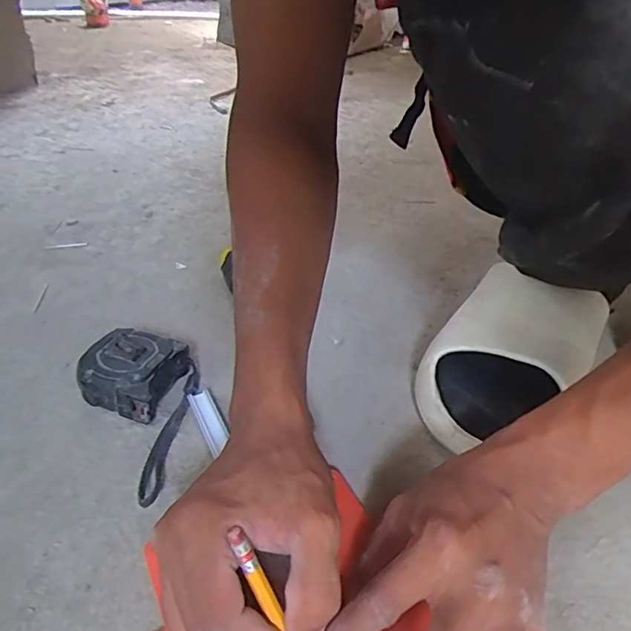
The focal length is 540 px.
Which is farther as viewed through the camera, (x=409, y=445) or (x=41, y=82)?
(x=41, y=82)

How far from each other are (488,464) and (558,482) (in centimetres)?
3.6

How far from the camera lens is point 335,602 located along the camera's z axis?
0.755 ft

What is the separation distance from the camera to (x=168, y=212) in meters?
0.681

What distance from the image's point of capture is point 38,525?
0.321m

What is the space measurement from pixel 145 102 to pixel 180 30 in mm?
1213

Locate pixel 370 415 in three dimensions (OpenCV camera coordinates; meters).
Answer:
(0.041, 0.074, 0.399)

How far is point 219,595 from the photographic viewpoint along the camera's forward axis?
219mm

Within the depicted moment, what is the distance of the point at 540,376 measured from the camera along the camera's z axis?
1.191 feet

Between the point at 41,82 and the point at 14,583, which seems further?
the point at 41,82

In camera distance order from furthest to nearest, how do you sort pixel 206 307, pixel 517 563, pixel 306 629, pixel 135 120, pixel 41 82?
pixel 41 82
pixel 135 120
pixel 206 307
pixel 517 563
pixel 306 629

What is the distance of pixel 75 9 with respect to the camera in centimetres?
235.1

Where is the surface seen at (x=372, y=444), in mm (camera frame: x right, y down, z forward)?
(40, 90, 377)

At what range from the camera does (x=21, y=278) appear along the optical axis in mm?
559

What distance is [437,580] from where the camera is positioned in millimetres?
243

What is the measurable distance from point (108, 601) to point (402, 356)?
28.3 centimetres

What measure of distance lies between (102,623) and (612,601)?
10.74 inches

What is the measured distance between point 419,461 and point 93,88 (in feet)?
3.747

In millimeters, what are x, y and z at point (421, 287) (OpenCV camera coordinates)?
(108, -28, 550)

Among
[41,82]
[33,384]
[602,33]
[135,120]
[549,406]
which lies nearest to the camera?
[602,33]

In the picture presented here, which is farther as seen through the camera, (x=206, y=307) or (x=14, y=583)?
(x=206, y=307)

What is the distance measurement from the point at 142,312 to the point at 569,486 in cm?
38.2

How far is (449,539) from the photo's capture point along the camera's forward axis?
0.243 m
